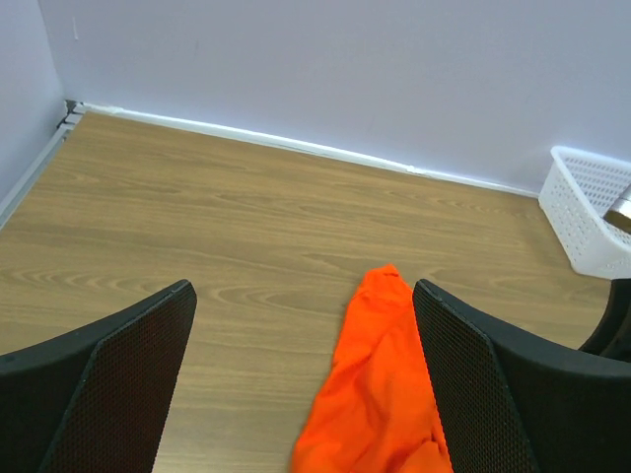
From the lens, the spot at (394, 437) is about 368 mm away.
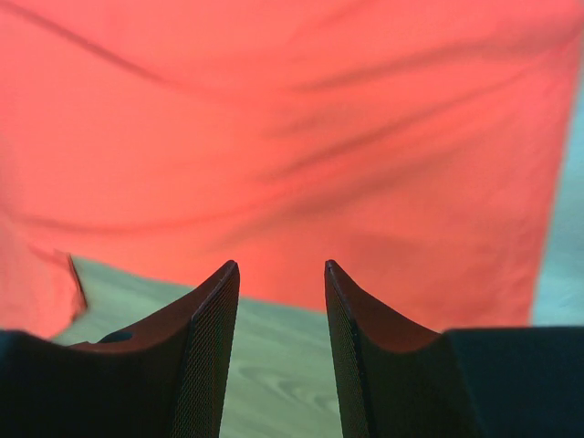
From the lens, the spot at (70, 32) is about 276 mm away.
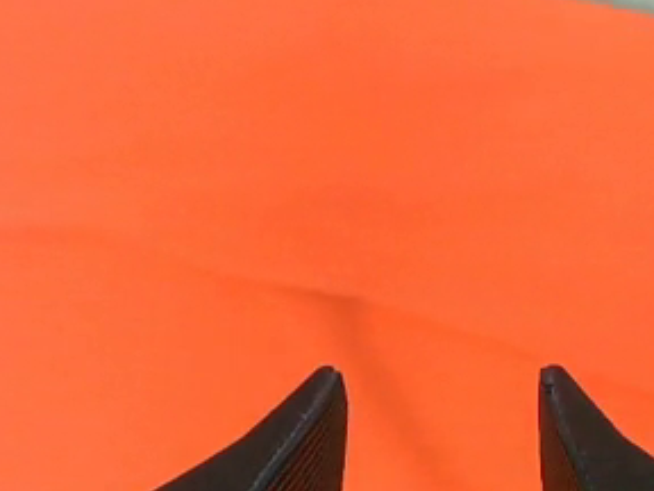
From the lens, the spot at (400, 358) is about 264 mm away.
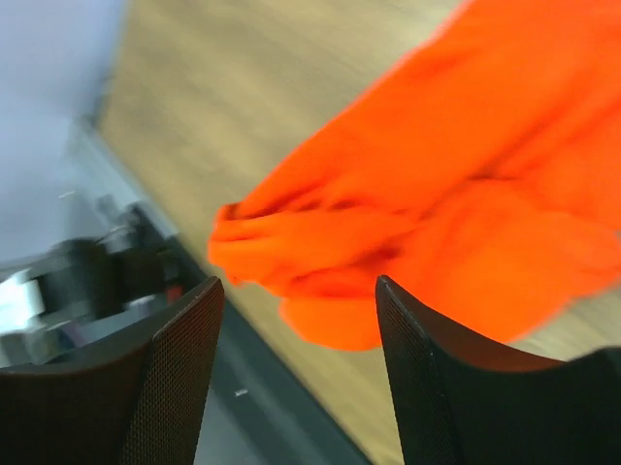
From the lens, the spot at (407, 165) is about 274 mm away.
